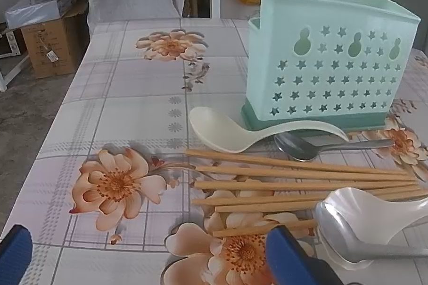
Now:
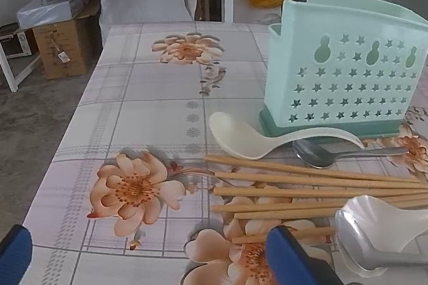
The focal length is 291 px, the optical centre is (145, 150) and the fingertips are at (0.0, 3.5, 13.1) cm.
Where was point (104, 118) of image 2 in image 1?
[88, 115]
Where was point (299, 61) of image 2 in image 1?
[279, 54]
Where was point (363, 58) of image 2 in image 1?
[345, 50]
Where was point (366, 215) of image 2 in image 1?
[351, 208]
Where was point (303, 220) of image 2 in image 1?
[286, 213]
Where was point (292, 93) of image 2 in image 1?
[272, 86]
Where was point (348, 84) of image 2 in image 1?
[330, 76]
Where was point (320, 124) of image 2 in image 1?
[302, 117]
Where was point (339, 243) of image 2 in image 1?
[322, 236]
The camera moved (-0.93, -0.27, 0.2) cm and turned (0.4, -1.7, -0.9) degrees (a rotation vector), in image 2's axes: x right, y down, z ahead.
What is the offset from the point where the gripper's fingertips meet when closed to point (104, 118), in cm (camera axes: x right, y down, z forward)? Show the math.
Same point in image 1: (88, 115)
Lens distortion: small
Corrected for the turn = (88, 115) rotated by (-0.4, 1.7, 0.9) degrees = (97, 116)
Shift in x = 97 − 104 = -7 px, too small to triangulate
Depth ≈ 33.4 cm
Right of the camera = (x − centre x) × depth ÷ focal length = (104 − 145) × 33.4 ÷ 291 = -4.7 cm
Down from the camera = (y − centre y) × depth ÷ focal length = (118 − 150) × 33.4 ÷ 291 = -3.7 cm
From the fingertips = (right, down, depth) − fingertips = (-4.7, -3.7, 33.4) − (0.0, 3.5, 13.1) = (-4.7, -7.2, 20.3) cm
Would closing now pinch that exact spot? no
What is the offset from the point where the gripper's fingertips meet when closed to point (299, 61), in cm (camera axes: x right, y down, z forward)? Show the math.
Same point in image 1: (279, 54)
Lens distortion: too large to triangulate
Depth ≈ 20.6 cm
Right of the camera ≈ 12.6 cm
Down from the camera ≈ -7.3 cm
From the fingertips = (right, down, depth) − fingertips = (12.6, -7.3, 20.6) − (0.0, 3.5, 13.1) = (12.6, -10.8, 7.5) cm
Would closing now pinch that exact spot? no
